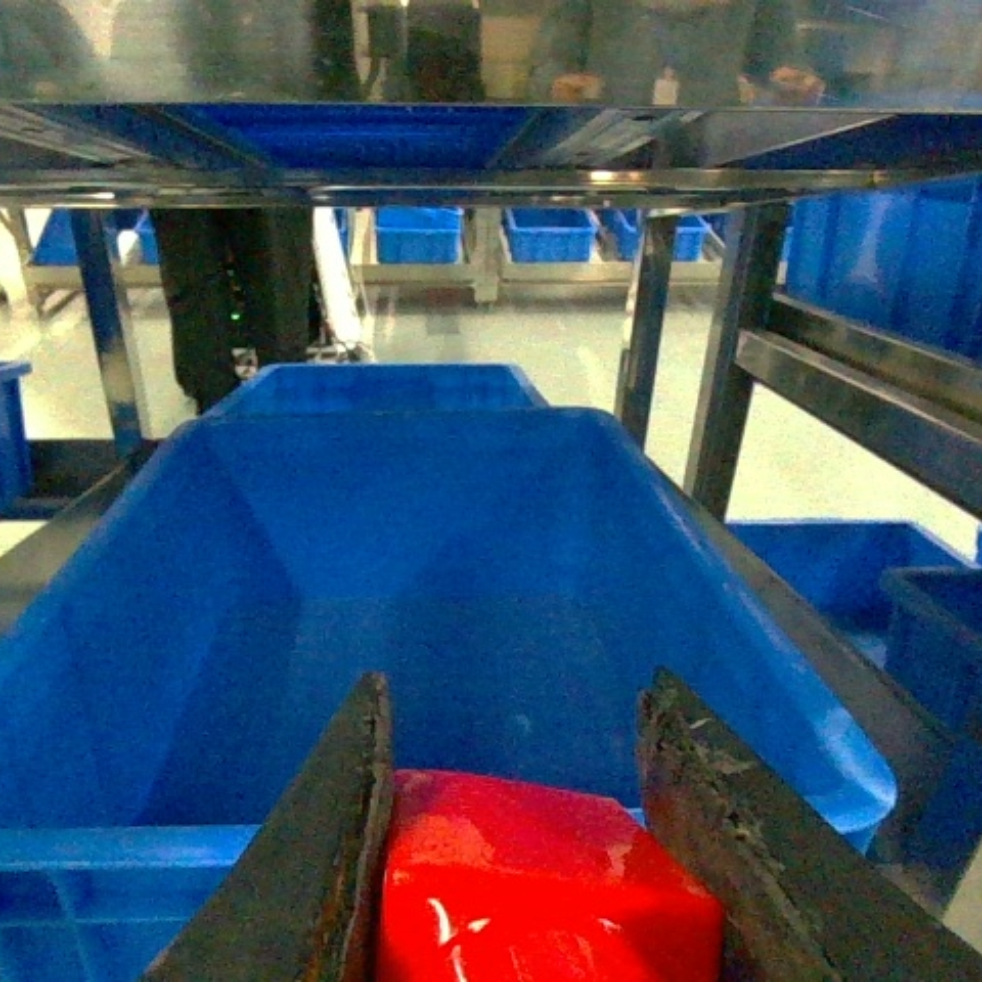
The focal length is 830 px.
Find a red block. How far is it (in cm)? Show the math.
Pixel: (541, 882)
Endpoints: (385, 876), (692, 876)
Size in the image = 692 − 385 = 307 px
Actual size ≈ 2.9 cm
Depth = focal length × actual size ÷ size in the image = 830 × 2.9 ÷ 307 = 7.8 cm
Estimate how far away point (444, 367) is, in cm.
107.7
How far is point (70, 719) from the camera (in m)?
0.37
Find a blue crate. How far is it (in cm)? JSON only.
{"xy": [185, 678], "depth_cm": 54.0}
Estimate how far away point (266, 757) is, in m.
0.52
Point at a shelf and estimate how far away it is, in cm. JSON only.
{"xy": [837, 391], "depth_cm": 78.3}
